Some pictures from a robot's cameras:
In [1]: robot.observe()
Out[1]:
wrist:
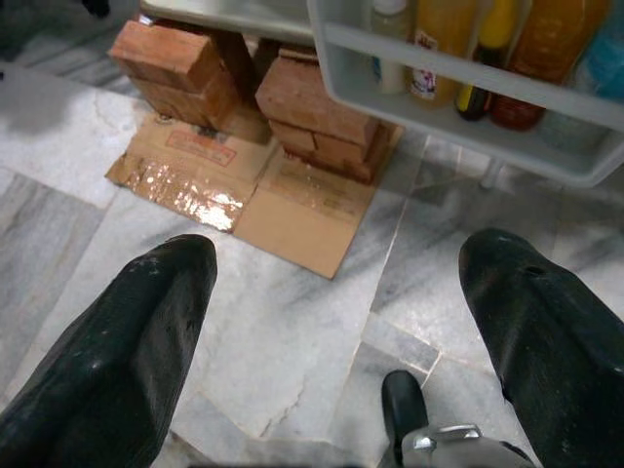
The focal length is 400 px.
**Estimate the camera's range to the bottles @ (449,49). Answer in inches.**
That's 15.7 inches.

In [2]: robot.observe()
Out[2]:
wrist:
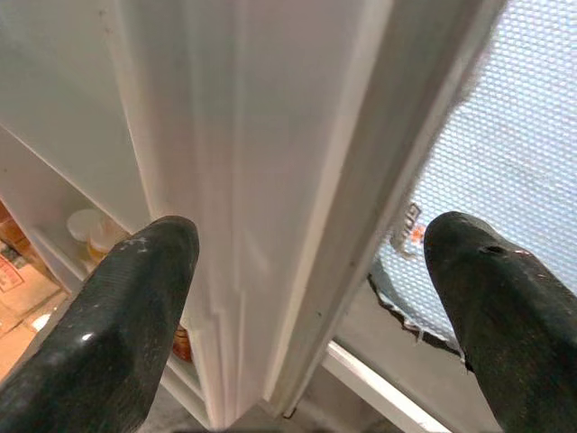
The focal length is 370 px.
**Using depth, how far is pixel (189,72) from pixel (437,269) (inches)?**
approx 3.6 inches

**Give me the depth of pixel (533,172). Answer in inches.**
Maybe 14.5 inches.

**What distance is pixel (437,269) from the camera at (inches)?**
I'd estimate 3.7 inches.

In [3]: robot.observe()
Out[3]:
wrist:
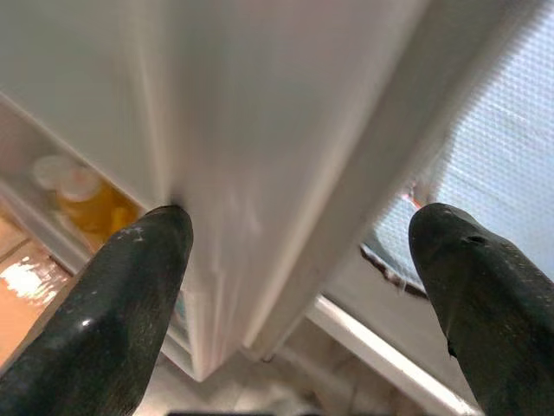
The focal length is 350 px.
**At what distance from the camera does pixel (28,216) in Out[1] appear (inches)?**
It's 35.9 inches away.

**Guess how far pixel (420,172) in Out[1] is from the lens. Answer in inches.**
The depth is 30.4 inches.

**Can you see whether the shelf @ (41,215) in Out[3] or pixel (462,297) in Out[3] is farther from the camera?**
The shelf @ (41,215) in Out[3] is the more distant one.

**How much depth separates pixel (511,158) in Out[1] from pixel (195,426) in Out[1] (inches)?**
The gap is 9.3 inches.

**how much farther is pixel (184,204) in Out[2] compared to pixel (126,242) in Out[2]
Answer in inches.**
Roughly 2.8 inches.

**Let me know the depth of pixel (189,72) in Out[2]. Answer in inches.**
4.4 inches or so.

